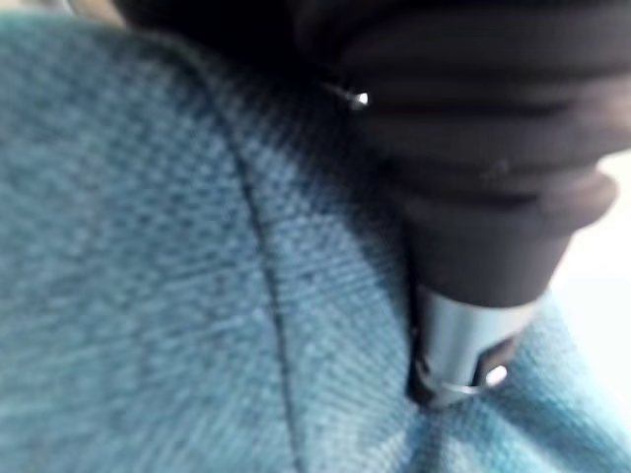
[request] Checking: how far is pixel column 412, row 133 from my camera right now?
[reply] I'd say 55 millimetres.
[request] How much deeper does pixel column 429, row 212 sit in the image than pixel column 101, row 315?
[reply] 20 millimetres more distance.
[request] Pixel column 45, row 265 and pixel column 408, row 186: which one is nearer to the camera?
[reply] Pixel column 45, row 265, it seems.
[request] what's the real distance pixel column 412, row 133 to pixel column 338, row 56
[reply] Just about 19 millimetres.
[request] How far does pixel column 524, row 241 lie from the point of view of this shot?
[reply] Somewhere near 60 millimetres.
